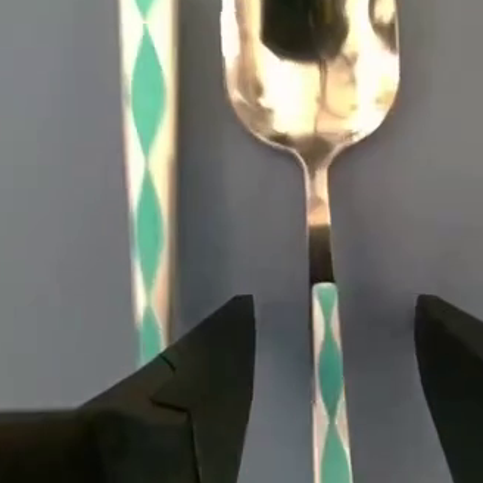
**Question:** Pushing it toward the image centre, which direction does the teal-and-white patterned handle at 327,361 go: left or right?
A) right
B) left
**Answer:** B) left

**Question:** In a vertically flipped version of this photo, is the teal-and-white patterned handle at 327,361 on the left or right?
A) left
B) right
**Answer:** B) right

